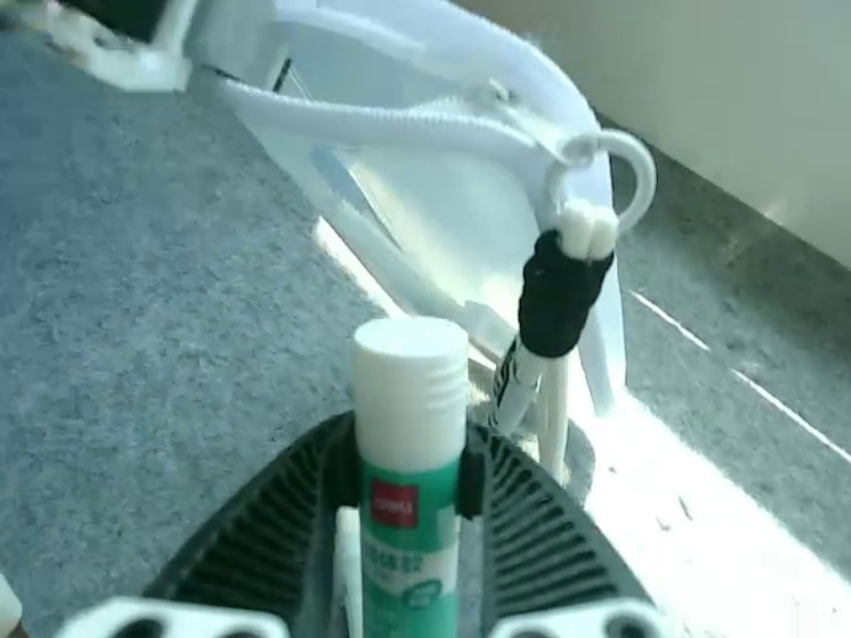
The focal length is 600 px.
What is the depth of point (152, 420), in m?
0.274
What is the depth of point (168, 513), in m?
0.250
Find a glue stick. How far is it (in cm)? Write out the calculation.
Position in the image: (418, 464)
Edges: (362, 477), (458, 477)
Apparent size = 458 - 362 = 96 px
Real size ≈ 1.8 cm
Distance from the camera = focal length × real size / apparent size = 600 × 1.8 / 96 = 11.2 cm
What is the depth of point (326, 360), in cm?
30.7
